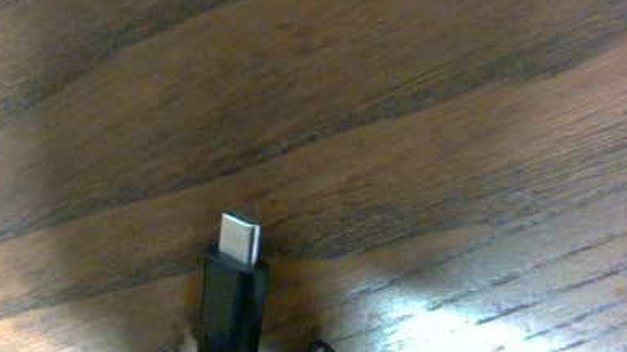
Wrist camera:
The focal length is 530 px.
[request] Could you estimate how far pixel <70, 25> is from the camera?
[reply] Maybe 0.080 m.
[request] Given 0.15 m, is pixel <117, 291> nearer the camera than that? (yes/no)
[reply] yes
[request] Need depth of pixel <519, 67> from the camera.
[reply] Roughly 0.083 m.
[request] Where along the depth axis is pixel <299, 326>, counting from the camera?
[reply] Estimated at 0.093 m.
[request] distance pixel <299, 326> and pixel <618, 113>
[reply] About 0.059 m apart.
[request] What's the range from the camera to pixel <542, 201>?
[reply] Somewhere near 0.088 m.
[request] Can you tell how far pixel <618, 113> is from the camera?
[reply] Looks like 0.085 m.
